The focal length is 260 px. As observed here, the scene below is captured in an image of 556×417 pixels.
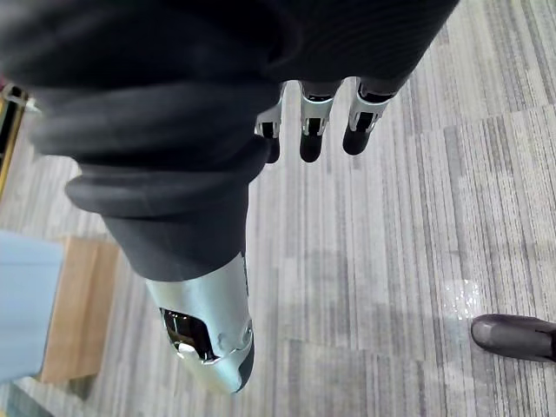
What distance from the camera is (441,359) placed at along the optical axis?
1.675 ft

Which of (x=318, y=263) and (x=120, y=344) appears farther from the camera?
(x=120, y=344)

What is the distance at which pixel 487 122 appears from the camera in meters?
0.57

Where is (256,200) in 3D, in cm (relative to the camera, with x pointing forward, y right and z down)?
(82.0, -4.8, -5.2)

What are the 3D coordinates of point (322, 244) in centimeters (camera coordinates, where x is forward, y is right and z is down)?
(67.9, 12.9, 7.0)

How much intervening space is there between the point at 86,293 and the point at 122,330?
20.6 cm

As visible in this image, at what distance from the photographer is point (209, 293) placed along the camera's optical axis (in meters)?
0.07

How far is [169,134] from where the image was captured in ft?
0.15

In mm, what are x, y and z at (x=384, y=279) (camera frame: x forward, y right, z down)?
(590, 249, 138)

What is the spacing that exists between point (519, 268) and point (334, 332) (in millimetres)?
379

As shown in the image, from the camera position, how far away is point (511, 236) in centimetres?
50.3

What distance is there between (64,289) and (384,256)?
1116 millimetres

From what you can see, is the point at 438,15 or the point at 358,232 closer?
the point at 438,15

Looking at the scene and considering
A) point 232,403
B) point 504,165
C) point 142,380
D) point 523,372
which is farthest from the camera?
point 142,380

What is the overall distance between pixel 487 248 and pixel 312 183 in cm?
40.6

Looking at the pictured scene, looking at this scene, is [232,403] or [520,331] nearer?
[520,331]

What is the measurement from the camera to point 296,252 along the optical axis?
711 mm

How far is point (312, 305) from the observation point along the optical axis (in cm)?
65.7

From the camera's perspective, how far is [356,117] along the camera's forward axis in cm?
12.9

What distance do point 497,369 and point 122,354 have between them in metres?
1.13

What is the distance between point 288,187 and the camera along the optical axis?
0.77m

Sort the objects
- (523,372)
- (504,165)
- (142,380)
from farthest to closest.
(142,380) → (504,165) → (523,372)

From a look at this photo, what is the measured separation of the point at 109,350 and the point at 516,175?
1.38 meters
